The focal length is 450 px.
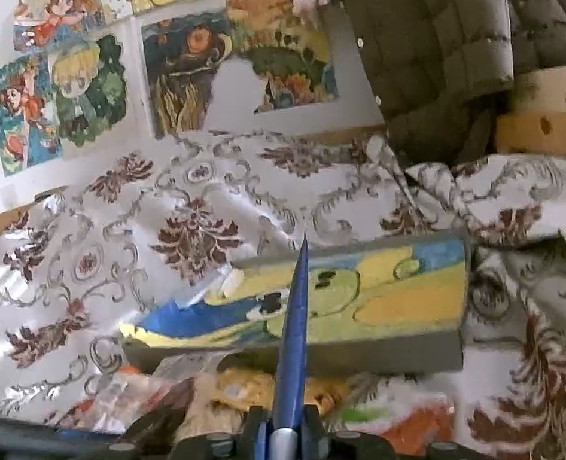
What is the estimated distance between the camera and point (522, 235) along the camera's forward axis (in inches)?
14.31

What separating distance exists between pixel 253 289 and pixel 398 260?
0.203 m

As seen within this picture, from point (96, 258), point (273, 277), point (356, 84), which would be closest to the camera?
point (273, 277)

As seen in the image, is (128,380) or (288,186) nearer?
(128,380)

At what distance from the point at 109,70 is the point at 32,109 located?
0.296 m

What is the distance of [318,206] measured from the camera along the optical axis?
2.431 feet

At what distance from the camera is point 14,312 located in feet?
2.032

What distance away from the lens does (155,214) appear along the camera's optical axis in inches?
30.81

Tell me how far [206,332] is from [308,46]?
0.960 m

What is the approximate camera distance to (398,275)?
1.697 feet

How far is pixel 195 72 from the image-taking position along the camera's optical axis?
122.1cm

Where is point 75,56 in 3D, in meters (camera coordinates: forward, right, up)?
(1.207, -0.634, 0.567)

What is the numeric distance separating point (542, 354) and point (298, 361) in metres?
0.221

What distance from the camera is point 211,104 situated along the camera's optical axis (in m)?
1.238

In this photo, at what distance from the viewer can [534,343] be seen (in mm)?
286

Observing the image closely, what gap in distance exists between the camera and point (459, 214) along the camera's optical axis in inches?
20.83

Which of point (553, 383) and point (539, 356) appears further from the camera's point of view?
point (539, 356)

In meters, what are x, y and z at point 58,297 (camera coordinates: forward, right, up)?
(0.669, -0.375, -0.101)

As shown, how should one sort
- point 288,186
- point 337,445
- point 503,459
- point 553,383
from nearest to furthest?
point 337,445 < point 503,459 < point 553,383 < point 288,186

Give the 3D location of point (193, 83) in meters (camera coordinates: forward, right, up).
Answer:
(1.226, -0.254, 0.432)

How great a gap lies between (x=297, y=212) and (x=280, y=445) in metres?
0.639

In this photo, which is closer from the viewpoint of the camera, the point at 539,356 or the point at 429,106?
the point at 539,356

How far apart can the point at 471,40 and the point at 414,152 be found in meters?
0.293
